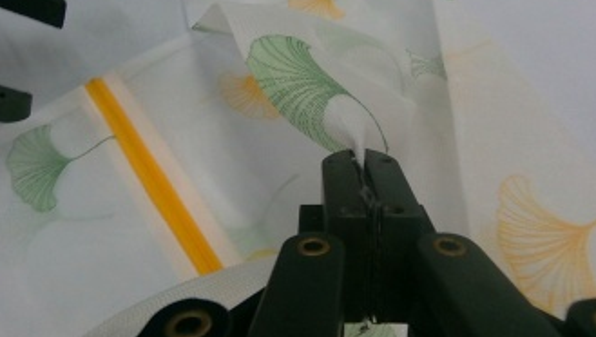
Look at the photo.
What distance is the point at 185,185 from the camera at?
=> Around 20.6 centimeters.
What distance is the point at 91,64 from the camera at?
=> Around 26.6 centimeters.
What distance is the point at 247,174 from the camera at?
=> Around 20.2 centimeters.
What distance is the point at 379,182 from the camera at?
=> Around 9.2 centimeters.
